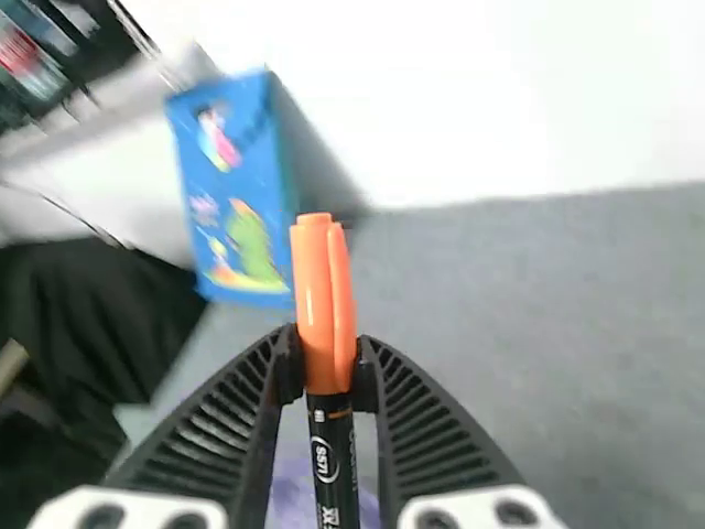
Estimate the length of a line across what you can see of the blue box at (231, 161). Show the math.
Physical span ≈ 29.6 cm
Endpoints: (217, 80), (258, 304)
Span in pixels = √((258 − 217)² + (304 − 80)²) = 228 px
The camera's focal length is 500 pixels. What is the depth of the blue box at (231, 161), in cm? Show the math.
Distance from the camera = focal length × physical span / span in pixels = 500 × 29.6 / 228 = 64.9 cm
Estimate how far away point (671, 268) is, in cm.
37.9
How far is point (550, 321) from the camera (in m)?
0.416
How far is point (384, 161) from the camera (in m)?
0.592
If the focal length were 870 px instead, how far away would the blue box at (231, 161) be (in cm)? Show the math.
Distance from the camera = focal length × physical span / span in pixels = 870 × 29.6 / 228 = 112.9 cm
